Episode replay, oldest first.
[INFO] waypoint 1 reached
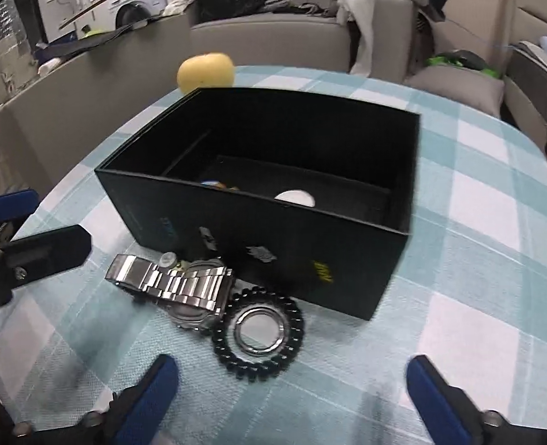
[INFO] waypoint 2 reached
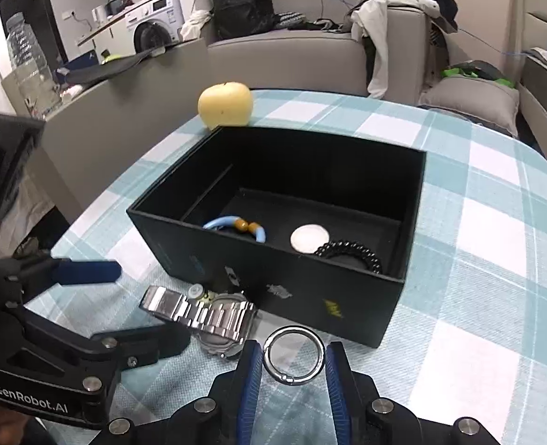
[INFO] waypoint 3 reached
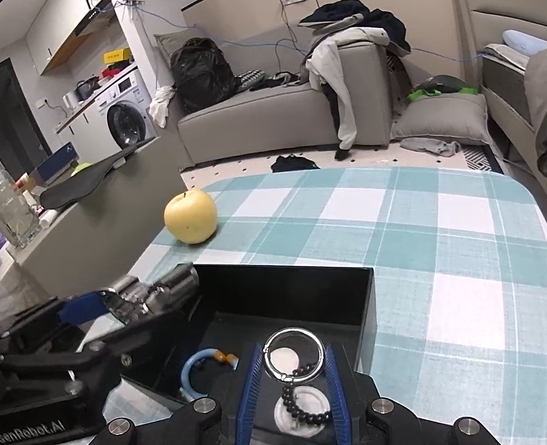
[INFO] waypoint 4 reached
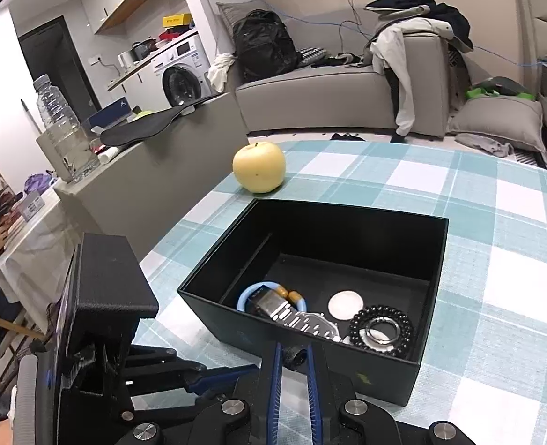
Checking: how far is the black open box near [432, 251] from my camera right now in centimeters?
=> 20.1 centimeters
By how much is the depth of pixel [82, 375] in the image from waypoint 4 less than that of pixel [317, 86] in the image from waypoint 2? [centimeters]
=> 124.6 centimeters
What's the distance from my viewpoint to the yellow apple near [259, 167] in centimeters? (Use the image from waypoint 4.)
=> 38.6 centimeters
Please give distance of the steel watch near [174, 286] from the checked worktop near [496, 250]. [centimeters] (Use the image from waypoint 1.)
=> 22.7 centimeters
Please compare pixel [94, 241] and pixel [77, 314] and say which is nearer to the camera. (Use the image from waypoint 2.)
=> pixel [77, 314]
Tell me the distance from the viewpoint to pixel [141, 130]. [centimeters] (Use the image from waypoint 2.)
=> 43.9 centimeters
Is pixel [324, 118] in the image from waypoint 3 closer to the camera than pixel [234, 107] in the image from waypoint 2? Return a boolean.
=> false
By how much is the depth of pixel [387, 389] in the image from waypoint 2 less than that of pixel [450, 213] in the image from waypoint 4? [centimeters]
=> 14.7 centimeters
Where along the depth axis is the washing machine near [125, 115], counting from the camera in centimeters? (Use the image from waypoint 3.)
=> 193.5 centimeters
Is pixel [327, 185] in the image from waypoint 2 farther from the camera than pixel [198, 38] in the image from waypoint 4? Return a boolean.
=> false
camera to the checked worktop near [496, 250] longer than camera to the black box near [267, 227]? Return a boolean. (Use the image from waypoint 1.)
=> true
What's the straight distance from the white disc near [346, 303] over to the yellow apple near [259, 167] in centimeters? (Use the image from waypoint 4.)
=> 22.6 centimeters
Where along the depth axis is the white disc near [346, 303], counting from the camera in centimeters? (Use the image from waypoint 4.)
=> 23.0 centimeters
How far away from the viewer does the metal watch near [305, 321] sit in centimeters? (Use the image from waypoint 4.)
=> 21.0 centimeters
